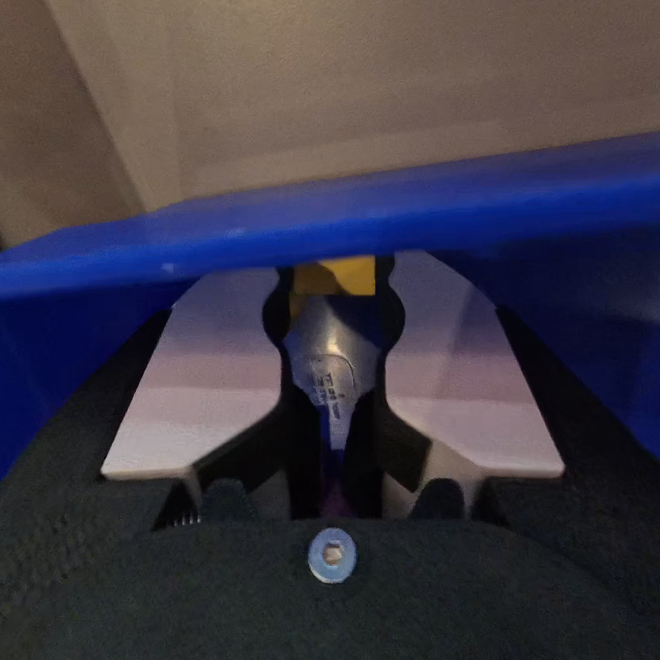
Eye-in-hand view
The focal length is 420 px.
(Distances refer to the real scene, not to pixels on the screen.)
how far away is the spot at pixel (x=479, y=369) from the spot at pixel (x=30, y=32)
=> 17.6 cm
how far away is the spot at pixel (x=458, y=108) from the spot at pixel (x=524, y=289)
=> 6.8 cm
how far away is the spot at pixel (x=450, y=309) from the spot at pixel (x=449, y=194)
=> 5.0 cm
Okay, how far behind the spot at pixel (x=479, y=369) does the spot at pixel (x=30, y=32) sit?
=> 4.9 cm
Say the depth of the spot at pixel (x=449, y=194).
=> 4.6 cm
